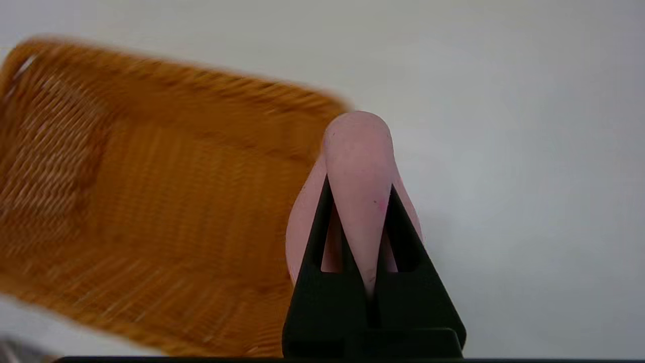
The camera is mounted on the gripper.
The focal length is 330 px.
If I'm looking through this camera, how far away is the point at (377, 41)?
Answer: It's 12.7in away.
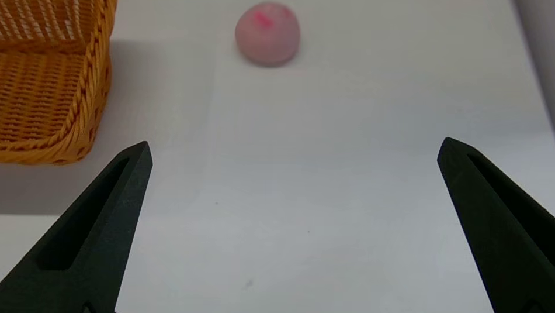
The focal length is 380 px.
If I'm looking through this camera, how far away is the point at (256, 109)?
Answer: It's 15.9in away.
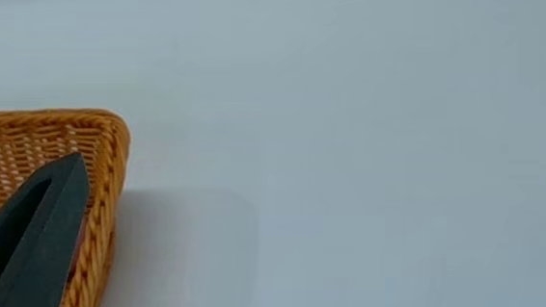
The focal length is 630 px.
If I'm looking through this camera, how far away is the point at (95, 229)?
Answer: It's 15.5in away.
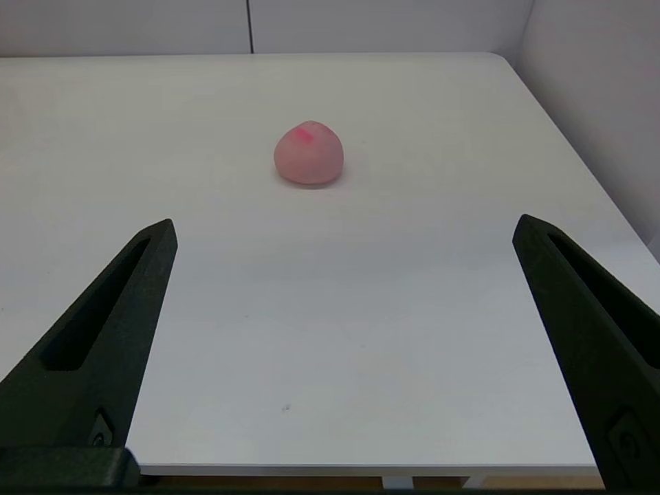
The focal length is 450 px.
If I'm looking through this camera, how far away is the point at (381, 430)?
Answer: It's 10.2in away.
